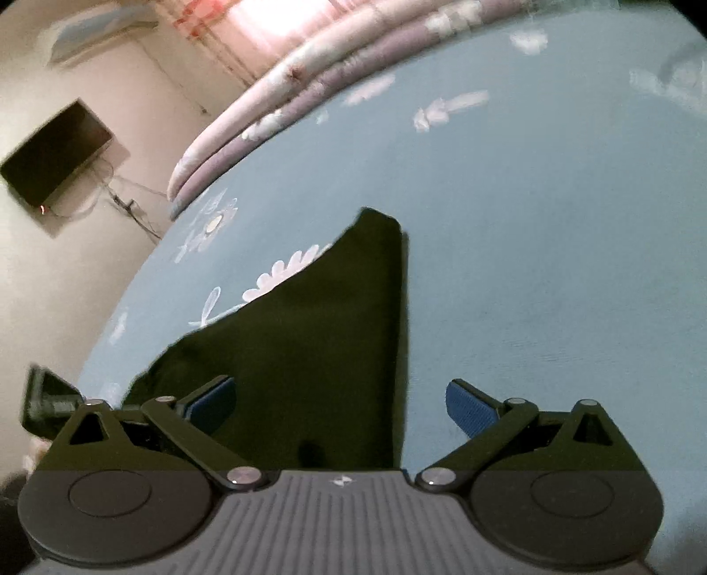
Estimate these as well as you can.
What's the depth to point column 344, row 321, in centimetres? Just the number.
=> 21.3
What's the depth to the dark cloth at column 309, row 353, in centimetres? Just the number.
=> 21.2
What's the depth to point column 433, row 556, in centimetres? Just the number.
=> 3.7
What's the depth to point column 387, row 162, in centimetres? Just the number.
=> 35.8
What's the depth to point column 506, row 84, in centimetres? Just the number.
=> 31.6
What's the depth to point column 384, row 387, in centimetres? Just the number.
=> 17.7
